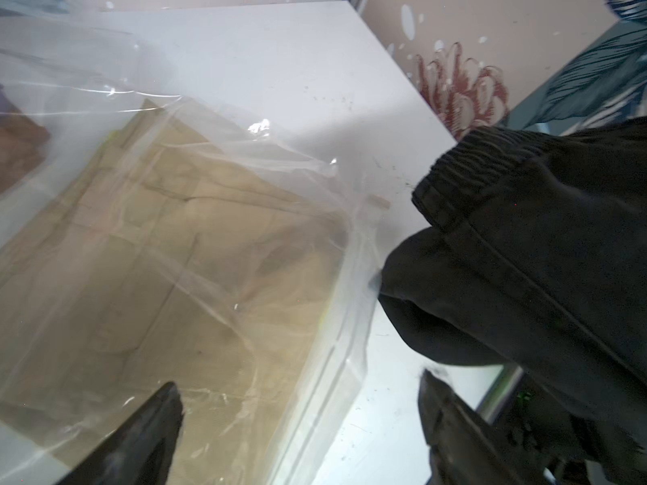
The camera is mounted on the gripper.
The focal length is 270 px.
pixel (351, 423) z distance from camera:
30.0 cm.
pixel (537, 372) compared to pixel (267, 40), nearer:
Pixel (537, 372).
pixel (8, 141)-to-pixel (281, 89) depth gap:
21.5 cm.
distance from pixel (8, 141) to pixel (591, 432):
63.7 cm.
measured depth of pixel (63, 100):
29.2 cm.
